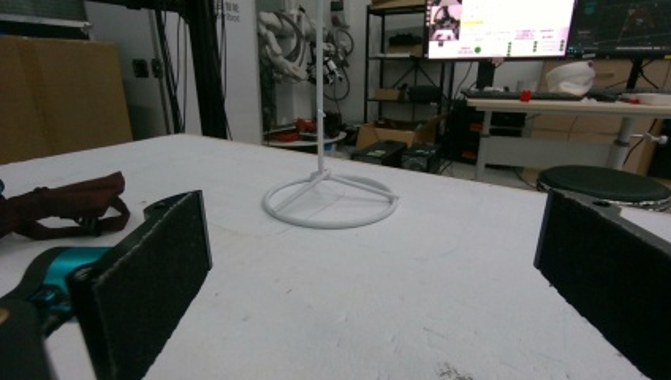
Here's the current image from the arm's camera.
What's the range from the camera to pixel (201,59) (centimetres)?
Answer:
138 cm
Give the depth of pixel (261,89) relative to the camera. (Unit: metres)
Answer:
3.03 m
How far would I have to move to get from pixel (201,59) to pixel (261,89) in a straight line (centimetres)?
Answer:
169 cm
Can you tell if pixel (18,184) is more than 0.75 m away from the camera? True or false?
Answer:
False
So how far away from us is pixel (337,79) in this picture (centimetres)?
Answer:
350 cm
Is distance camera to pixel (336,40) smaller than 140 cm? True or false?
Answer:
False
